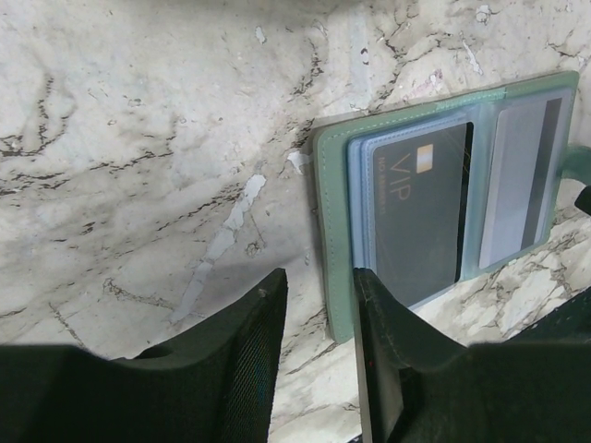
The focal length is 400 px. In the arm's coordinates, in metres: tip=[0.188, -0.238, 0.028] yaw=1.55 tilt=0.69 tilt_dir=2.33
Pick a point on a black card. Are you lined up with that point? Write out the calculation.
Black card: pixel (420, 163)
Going straight down, the gripper lands at: (296, 254)
Offset right in the picture ≈ 0.052 m
Offset up in the picture ≈ 0.035 m
Picture right, in the arm's axes = (cos(yaw), sin(yaw)) = (cos(1.55), sin(1.55)) = (0.021, 1.000)
Picture up, in the arm's axes = (-sin(yaw), cos(yaw)) = (-1.000, 0.021)
Move = offset right × picture right + offset up × picture up = 0.052 × (0.021, 1.000) + 0.035 × (-1.000, 0.021) = (-0.034, 0.053) m
Target = tip + move = (0.188, -0.238) + (-0.034, 0.053) = (0.154, -0.185) m
Length of the move = √((-0.034)² + 0.053²) = 0.063 m
Lined up (within 0.02 m)? 0.063 ≥ 0.02, so no
